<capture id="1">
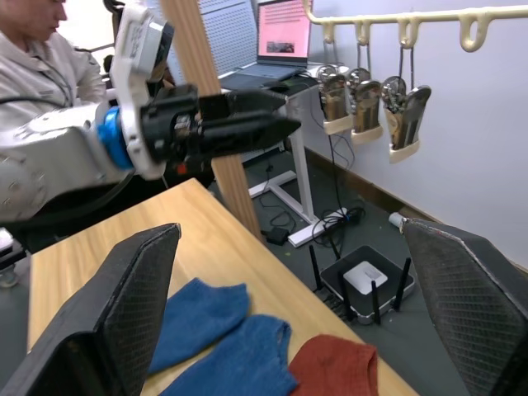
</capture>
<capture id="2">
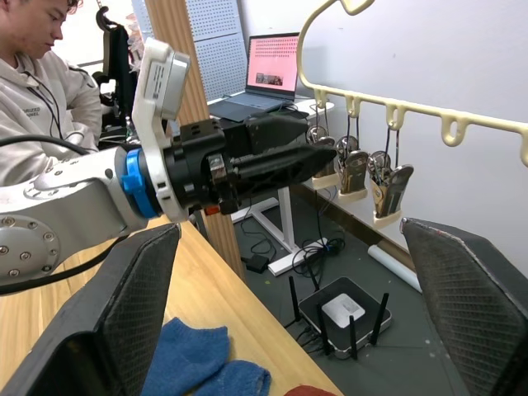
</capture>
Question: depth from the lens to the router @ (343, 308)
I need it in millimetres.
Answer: 1012

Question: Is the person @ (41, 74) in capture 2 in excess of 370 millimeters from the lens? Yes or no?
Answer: yes

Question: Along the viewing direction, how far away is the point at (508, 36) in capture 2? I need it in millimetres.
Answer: 708

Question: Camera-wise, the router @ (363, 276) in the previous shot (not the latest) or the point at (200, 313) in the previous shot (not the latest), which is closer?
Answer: point at (200, 313) in the previous shot (not the latest)

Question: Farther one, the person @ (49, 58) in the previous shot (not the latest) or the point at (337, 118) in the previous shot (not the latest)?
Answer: person @ (49, 58) in the previous shot (not the latest)

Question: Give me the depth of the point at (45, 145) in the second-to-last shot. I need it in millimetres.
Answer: 217

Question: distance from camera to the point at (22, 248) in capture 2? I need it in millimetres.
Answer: 193

